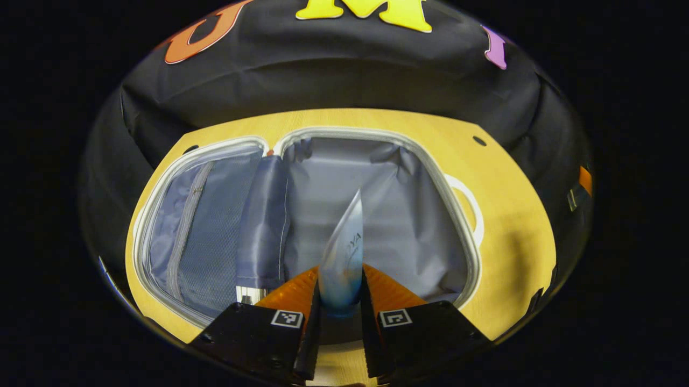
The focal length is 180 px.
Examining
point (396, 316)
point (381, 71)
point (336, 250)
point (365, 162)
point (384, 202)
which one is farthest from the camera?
point (381, 71)

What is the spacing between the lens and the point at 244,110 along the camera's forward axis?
346 millimetres

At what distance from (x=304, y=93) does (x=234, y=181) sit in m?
0.32

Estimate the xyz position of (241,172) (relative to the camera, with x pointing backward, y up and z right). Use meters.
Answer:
(-0.189, 0.034, -0.130)

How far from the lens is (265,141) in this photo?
0.659ft

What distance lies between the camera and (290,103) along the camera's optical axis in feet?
1.20

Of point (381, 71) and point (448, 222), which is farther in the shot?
point (381, 71)

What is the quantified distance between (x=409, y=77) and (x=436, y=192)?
0.39 metres

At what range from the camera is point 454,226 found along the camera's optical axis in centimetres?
14.7

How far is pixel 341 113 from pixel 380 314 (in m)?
0.45

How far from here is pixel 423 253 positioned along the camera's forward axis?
0.17 metres

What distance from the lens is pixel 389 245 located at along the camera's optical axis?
180mm

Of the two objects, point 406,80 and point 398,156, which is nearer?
point 398,156

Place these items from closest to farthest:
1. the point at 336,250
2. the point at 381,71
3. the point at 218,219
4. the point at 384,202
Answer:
the point at 336,250
the point at 218,219
the point at 384,202
the point at 381,71

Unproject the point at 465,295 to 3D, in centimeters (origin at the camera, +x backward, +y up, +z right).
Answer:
(-9.6, -10.2, 10.9)

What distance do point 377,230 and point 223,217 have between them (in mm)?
175

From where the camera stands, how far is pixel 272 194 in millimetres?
153

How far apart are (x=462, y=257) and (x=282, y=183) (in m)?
0.21

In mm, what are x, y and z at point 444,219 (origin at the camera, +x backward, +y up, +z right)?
(-162, -29, 110)

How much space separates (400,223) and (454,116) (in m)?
0.54

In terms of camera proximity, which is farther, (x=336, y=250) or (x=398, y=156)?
(x=398, y=156)

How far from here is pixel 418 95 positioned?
37.8 centimetres

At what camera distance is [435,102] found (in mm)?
395
